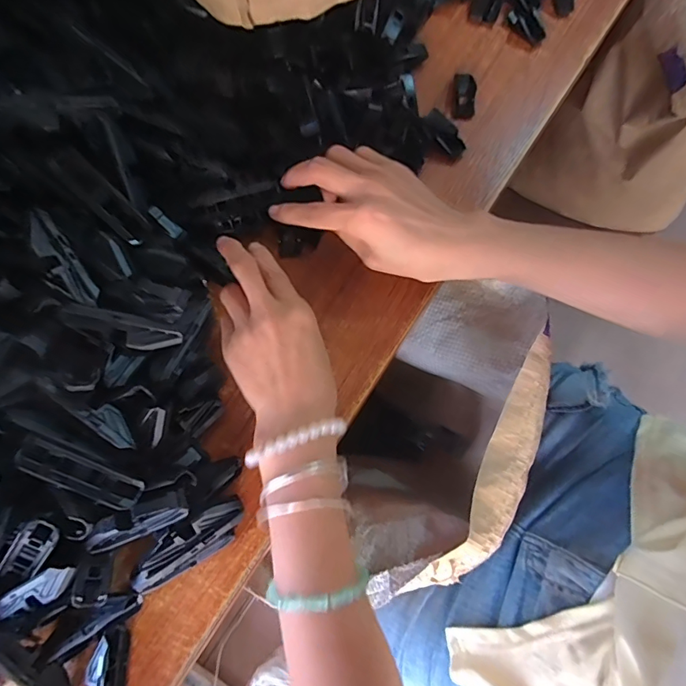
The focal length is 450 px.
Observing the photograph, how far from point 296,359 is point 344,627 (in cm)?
15.8

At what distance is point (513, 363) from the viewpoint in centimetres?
42.9

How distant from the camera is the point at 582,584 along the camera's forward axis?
321 mm

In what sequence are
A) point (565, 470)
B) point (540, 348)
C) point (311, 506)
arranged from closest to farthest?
point (311, 506)
point (540, 348)
point (565, 470)

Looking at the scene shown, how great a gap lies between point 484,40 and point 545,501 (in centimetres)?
42.5

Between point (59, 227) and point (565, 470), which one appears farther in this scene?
point (565, 470)

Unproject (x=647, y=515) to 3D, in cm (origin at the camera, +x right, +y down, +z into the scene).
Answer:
(22.8, 12.9, 33.6)

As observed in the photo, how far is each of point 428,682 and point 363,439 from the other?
330 millimetres

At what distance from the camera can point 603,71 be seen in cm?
64.1

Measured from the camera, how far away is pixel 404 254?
1.015ft

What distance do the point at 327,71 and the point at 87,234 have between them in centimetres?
23.8

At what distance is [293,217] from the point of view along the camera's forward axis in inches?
12.97

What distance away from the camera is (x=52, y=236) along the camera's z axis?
0.970ft

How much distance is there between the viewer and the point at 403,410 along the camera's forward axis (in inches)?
27.38

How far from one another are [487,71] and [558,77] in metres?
0.067

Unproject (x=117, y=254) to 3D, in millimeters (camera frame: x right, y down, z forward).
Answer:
(-146, -58, 298)

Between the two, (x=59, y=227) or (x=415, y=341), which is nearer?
(x=59, y=227)

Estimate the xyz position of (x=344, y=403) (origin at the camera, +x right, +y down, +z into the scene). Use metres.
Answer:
(0.001, 0.046, 0.347)

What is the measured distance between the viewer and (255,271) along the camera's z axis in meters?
0.307

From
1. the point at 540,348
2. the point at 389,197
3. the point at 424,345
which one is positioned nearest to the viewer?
the point at 389,197

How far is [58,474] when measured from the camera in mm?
278

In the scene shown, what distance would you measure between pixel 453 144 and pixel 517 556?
36.2 cm

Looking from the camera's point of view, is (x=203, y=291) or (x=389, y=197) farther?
(x=203, y=291)
